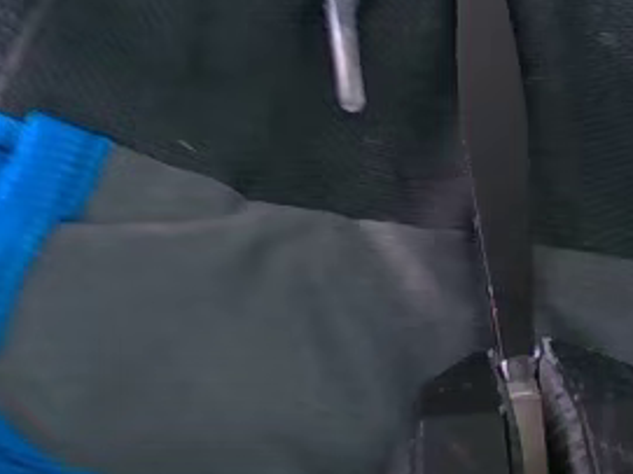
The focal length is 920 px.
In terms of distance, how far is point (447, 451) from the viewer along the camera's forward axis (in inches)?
2.79

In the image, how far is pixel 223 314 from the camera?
110 millimetres

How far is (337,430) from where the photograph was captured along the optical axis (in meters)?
0.100

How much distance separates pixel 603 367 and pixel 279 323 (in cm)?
4.1

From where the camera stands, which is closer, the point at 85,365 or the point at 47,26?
the point at 85,365

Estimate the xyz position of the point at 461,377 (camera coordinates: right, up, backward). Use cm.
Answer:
(1.4, -1.3, -8.5)

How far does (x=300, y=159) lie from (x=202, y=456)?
4.9 cm

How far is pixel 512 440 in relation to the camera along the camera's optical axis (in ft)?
0.240

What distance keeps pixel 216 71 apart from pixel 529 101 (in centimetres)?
4.7

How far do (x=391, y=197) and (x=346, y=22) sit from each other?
36 mm

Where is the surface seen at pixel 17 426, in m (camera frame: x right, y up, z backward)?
(-0.032, -0.021, -0.104)

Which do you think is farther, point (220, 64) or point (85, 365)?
point (220, 64)

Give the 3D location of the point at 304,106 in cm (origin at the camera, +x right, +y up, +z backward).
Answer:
(-0.1, 1.9, -14.0)

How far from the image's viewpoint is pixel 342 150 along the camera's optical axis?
0.440ft

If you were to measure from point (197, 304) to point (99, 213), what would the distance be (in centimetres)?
2.3

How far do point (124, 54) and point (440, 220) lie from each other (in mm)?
55

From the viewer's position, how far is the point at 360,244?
11.9 centimetres

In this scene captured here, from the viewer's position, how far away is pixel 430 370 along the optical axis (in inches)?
4.05

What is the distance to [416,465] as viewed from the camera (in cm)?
7.0

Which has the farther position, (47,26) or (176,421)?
(47,26)

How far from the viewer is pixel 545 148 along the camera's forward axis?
13.3 centimetres
